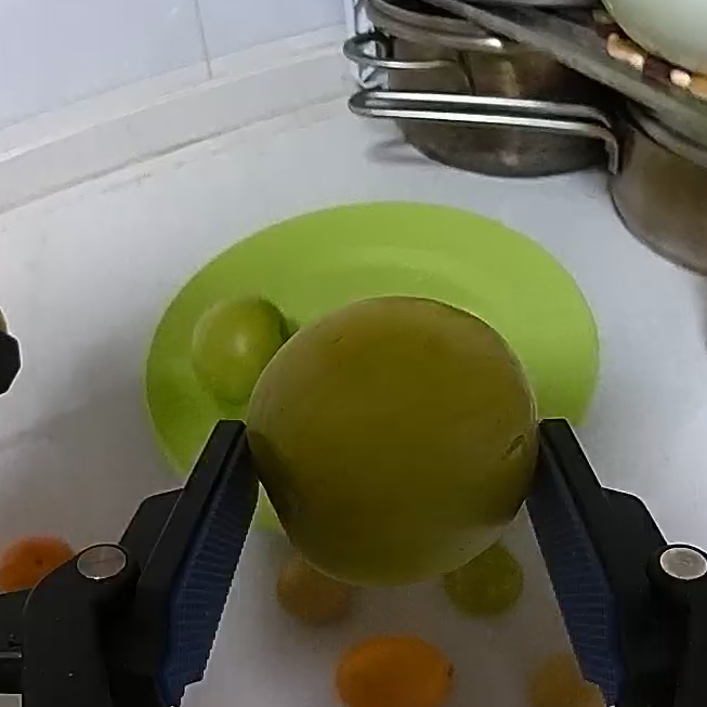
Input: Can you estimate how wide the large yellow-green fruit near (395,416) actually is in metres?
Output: 0.045 m
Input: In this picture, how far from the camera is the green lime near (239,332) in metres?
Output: 0.291 m
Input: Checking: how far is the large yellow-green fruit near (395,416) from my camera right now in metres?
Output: 0.095 m
